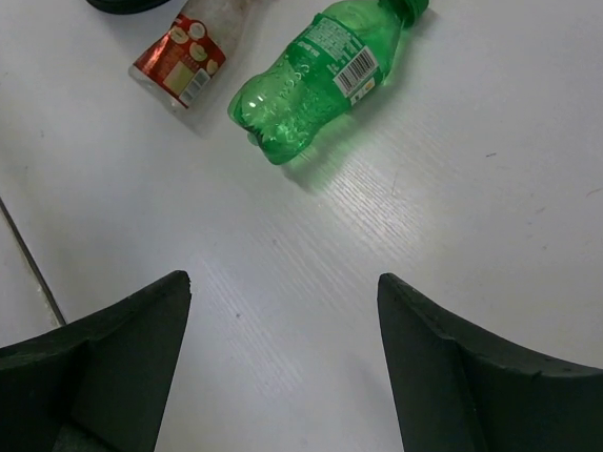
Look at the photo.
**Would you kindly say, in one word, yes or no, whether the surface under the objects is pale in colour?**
Yes

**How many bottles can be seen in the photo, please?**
Two bottles

**Which is closest to the camera between the surface at (595,272) and the surface at (329,131)?**
The surface at (595,272).

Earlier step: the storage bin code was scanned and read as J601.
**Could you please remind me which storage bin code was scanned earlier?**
The storage bin code scanned earlier was J601.

**From where this photo was taken, how far away is the small red-labelled bottle at (188,52)? (Unit: mm)**
324 mm.

**Of the surface at (509,22) and the surface at (171,340), which sits deeper in the scene?**
The surface at (509,22).

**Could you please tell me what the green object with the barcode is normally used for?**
It is a bottle, normally used for holding a drink.

